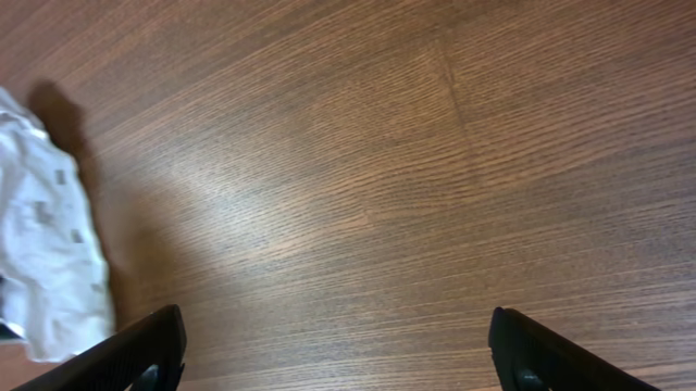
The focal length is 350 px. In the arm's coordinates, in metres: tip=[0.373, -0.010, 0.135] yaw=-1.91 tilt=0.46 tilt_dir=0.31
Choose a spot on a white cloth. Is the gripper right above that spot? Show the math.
White cloth: at (57, 313)
Going straight down, the gripper lands at: (409, 233)
Offset right in the picture ≈ -0.326 m
Offset up in the picture ≈ -0.094 m
Picture right, in the arm's axes = (cos(yaw), sin(yaw)) = (cos(-1.91), sin(-1.91)) = (-0.333, -0.943)
Picture up, in the arm's axes = (-sin(yaw), cos(yaw)) = (0.943, -0.333)
Move = offset right × picture right + offset up × picture up = -0.326 × (-0.333, -0.943) + (-0.094) × (0.943, -0.333) = (0.020, 0.339) m
Goal = tip + move = (0.373, -0.010) + (0.020, 0.339) = (0.393, 0.329) m
Distance to move = √(0.020² + 0.339²) = 0.340 m
Lined up (within 0.02 m)? 0.340 ≥ 0.02, so no
